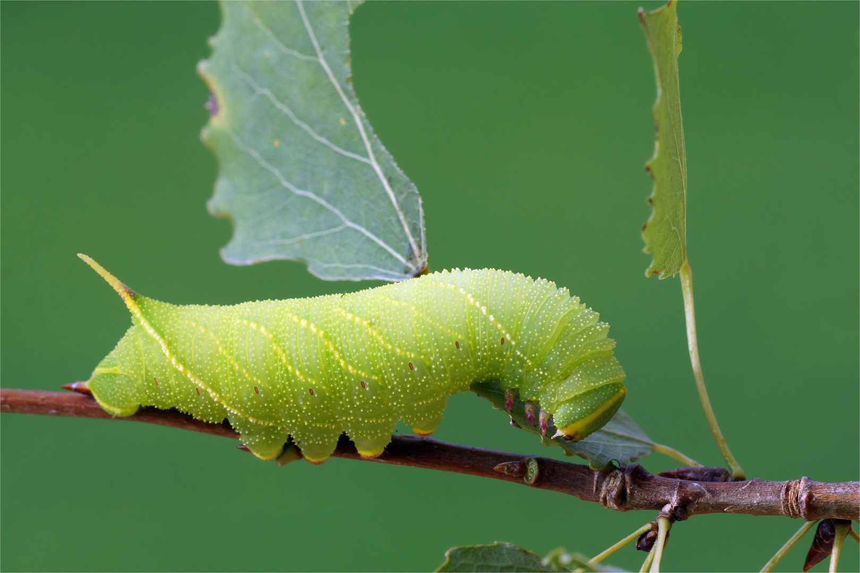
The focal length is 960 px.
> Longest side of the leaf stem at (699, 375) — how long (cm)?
2.4 cm.
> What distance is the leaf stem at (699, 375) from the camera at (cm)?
10.0 cm.
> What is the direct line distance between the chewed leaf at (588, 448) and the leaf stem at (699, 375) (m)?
0.014 m.
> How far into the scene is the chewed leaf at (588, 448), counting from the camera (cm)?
10.3 cm.
